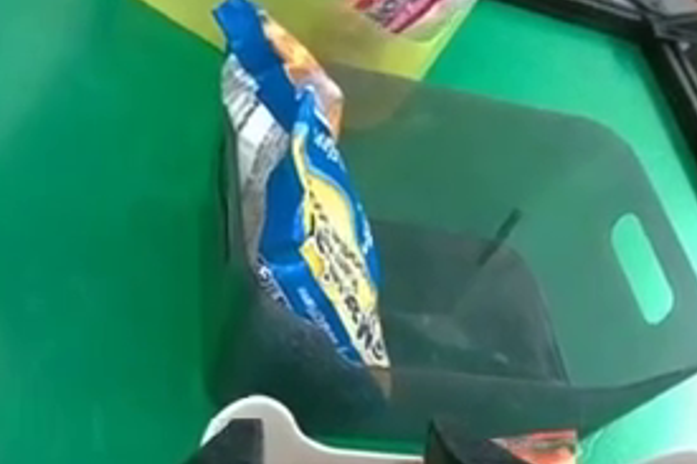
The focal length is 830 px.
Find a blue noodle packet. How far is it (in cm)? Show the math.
Pixel: (307, 239)
Opposite edges: (257, 9), (332, 343)
Size in the image = sqrt((332 - 257)^2 + (343 - 9)^2) = 342 px
Physical size: about 11.5 cm
Depth = focal length * physical size / size in the image = 830 * 11.5 / 342 = 27.9 cm
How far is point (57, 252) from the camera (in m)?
0.345
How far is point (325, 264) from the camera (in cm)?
27.6
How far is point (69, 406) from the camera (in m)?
0.305
